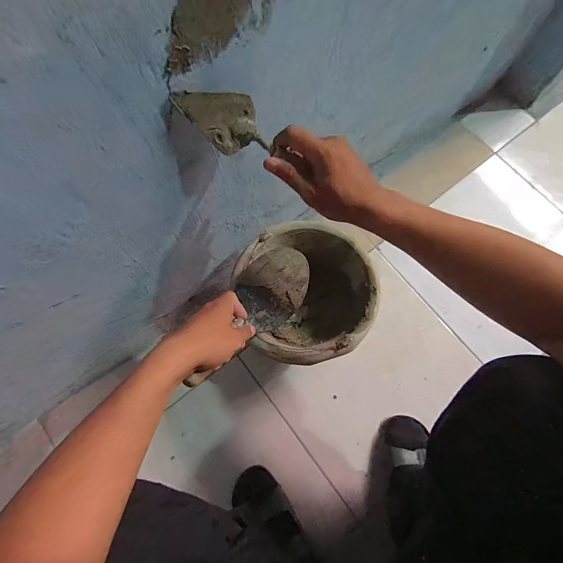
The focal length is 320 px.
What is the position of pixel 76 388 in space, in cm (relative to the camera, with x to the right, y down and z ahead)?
(-42.9, 22.4, 66.5)

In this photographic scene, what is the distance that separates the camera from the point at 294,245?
0.653m

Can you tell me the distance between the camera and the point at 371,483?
1.993 feet

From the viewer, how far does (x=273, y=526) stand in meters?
0.544

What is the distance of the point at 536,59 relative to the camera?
2.409 ft

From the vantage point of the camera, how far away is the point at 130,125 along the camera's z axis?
30.3 centimetres

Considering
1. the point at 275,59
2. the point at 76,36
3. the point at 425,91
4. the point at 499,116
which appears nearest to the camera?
the point at 76,36

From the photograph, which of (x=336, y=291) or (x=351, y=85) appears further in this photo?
(x=336, y=291)

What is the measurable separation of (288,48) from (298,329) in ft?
1.542

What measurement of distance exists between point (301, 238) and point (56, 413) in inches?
24.30

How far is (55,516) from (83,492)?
20 millimetres

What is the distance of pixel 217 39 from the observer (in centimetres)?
28.9

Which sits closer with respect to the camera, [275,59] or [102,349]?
[275,59]

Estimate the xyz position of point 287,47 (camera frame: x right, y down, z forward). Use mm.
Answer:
(6, -255, 348)

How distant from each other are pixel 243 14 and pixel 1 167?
0.245m

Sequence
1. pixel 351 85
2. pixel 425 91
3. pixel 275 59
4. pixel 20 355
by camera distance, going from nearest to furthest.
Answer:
pixel 275 59
pixel 351 85
pixel 20 355
pixel 425 91

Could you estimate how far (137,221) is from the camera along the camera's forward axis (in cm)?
41.8

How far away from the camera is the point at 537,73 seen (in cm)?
75.9

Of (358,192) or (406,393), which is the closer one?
(358,192)

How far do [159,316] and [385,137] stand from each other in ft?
2.049

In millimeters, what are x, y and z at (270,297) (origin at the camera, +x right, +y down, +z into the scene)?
(-17, 25, 509)

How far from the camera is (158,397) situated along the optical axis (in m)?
0.298

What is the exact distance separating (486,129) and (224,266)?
78.3cm
